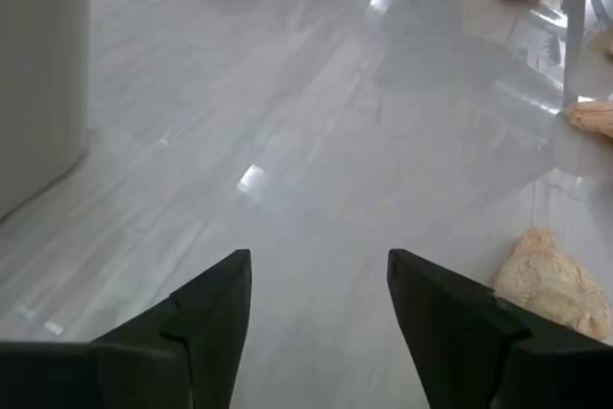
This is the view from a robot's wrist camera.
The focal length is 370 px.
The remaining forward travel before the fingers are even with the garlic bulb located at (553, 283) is 25 mm.
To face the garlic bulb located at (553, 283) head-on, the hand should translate 92 mm right and 20 mm down.
